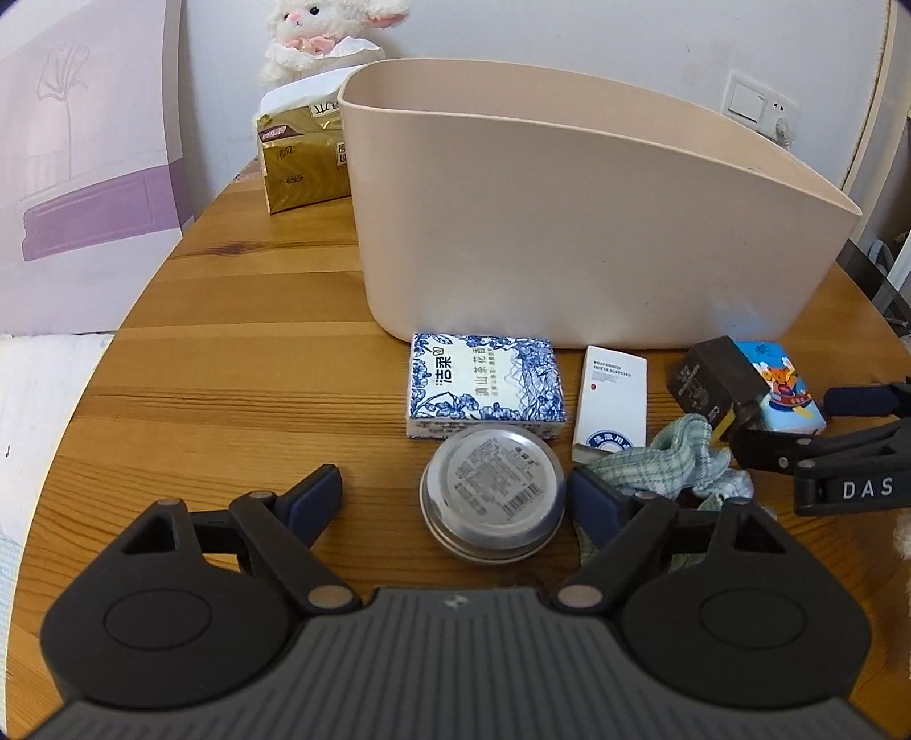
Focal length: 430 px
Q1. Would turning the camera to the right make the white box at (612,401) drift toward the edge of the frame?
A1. No.

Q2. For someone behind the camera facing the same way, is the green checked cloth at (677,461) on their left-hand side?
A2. No.

